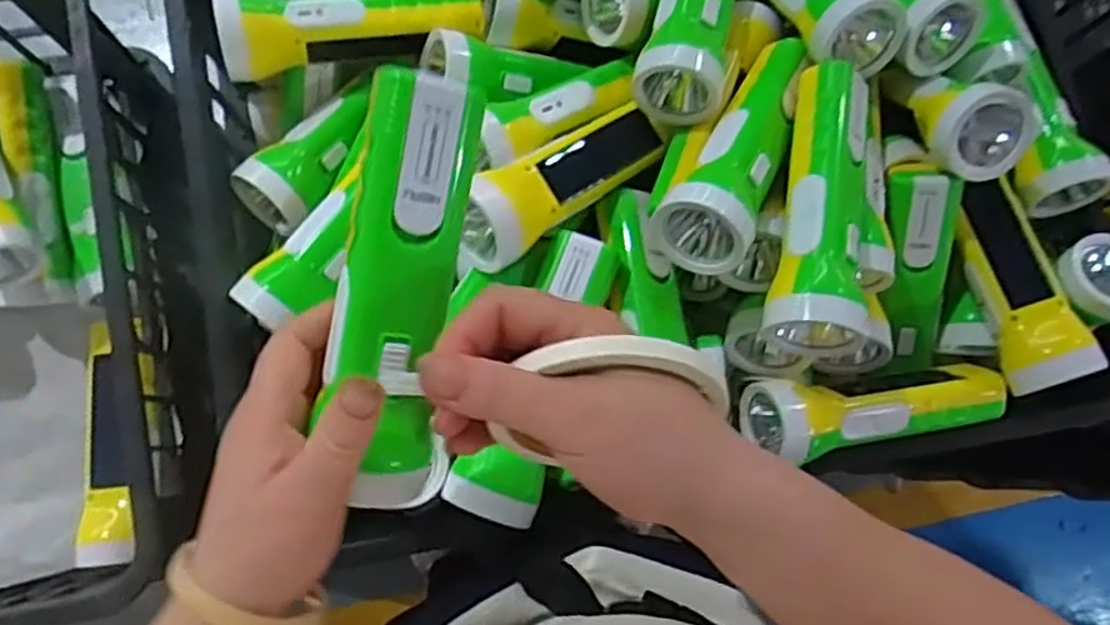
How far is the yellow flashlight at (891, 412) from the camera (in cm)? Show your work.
Edges: (738, 424), (1006, 404)
True size ≈ 16.8 cm
Size in pixels = √((1006 − 738)² + (424 − 404)²) = 269 px
Focal length ≈ 800 px
Distance = focal length × true size ÷ size in pixels = 800 × 16.8 ÷ 269 = 50.0 cm
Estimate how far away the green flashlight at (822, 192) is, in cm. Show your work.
Edges: (814, 64), (814, 359)
True size ≈ 16.8 cm
Size in pixels = 359 − 64 = 295 px
Distance = focal length × true size ÷ size in pixels = 800 × 16.8 ÷ 295 = 45.6 cm
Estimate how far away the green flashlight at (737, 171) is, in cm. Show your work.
Edges: (804, 50), (666, 258)
True size ≈ 14.8 cm
Size in pixels = √((804 − 666)² + (258 − 50)²) = 250 px
Distance = focal length × true size ÷ size in pixels = 800 × 14.8 ÷ 250 = 47.4 cm
